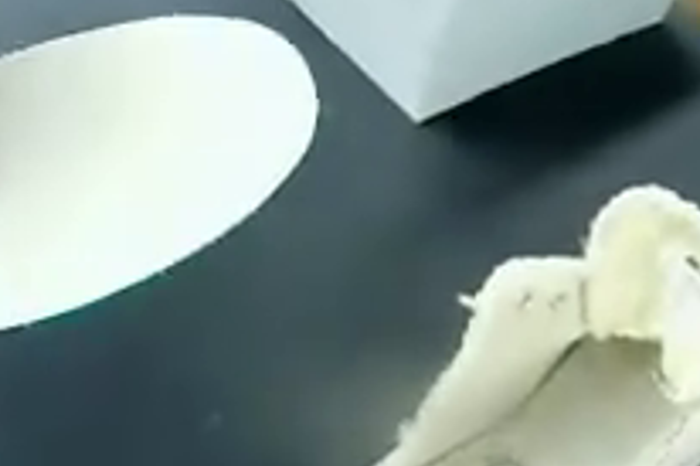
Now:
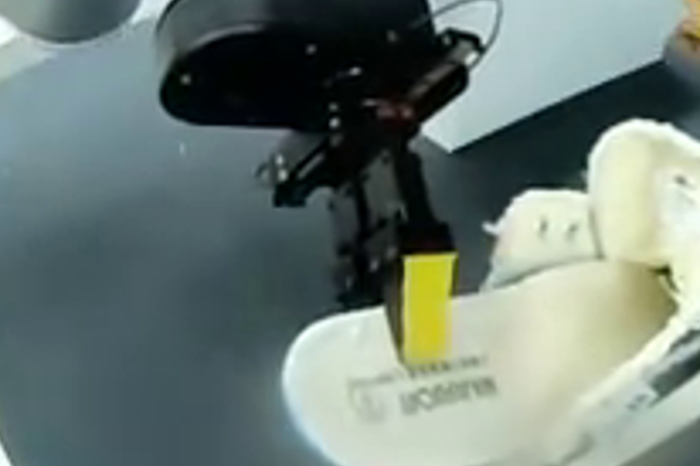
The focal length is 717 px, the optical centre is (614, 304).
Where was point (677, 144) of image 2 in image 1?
[696, 225]
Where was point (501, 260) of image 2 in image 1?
[475, 336]
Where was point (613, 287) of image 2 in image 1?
[598, 371]
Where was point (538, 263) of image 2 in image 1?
[517, 342]
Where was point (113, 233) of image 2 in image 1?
hidden
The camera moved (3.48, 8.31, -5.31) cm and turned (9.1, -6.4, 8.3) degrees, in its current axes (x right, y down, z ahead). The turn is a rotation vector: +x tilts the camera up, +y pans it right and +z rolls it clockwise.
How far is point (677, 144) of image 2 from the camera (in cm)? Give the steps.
Match in image 1: (696, 225)
Lens distortion: small
Corrected for the turn = (696, 225) rotated by (-9.1, 6.4, -8.3) degrees = (773, 322)
Parallax in y = 322 − 144 = 178 px
Pixels from centre = 322 − 304 = 18 px
Depth = (focal length × move down − pixels from centre × move ahead) / parallax = (717 × 8.31 − 18 × (-5.31)) / 178 = (5958.27 − (-95.58)) / 178 = 6053.85 / 178 = 34.0 cm
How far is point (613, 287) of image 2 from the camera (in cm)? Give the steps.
Match in image 1: (598, 371)
Lens distortion: small
Corrected for the turn = (598, 371) rotated by (-9.1, 6.4, -8.3) degrees = (697, 485)
Parallax in y = 485 − 287 = 198 px
Pixels from centre = 485 − 304 = 181 px
Depth = (focal length × move down − pixels from centre × move ahead) / parallax = (717 × 8.31 − 181 × (-5.31)) / 198 = (5958.27 − (-961.11)) / 198 = 6919.38 / 198 = 34.9 cm
